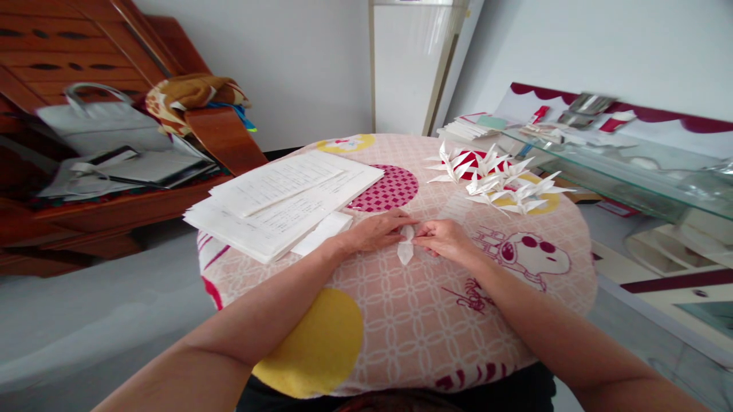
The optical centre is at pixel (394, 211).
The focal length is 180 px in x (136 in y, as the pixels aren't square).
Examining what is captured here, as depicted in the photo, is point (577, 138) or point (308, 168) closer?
point (308, 168)

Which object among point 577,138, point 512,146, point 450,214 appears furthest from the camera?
point 512,146

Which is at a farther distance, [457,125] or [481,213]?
[457,125]

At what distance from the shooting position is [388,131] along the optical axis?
1.457 m

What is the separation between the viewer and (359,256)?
12.52 inches

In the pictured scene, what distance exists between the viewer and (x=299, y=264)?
0.790ft

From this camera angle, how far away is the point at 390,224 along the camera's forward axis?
0.302m

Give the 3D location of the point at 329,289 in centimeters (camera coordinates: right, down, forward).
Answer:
(-9.9, 15.8, 27.5)

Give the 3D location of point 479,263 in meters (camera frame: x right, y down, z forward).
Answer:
(0.119, 0.097, 0.251)

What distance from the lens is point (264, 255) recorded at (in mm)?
303

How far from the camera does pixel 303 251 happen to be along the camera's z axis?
320 millimetres

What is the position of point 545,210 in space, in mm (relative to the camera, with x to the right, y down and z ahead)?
(364, -3, 431)

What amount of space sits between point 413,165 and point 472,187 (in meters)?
0.195

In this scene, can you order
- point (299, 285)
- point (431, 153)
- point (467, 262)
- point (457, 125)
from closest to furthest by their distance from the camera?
point (299, 285), point (467, 262), point (431, 153), point (457, 125)

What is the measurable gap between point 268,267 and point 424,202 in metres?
0.344

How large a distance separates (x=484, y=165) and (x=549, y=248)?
0.305 metres

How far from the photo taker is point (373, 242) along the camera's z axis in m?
0.284

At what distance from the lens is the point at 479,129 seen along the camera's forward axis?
84.6 centimetres

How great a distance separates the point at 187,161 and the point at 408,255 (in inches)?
39.98

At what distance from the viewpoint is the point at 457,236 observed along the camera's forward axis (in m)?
0.275

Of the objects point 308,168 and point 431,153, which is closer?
point 308,168

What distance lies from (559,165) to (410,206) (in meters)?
1.099

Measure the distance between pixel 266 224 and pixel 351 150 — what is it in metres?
0.404
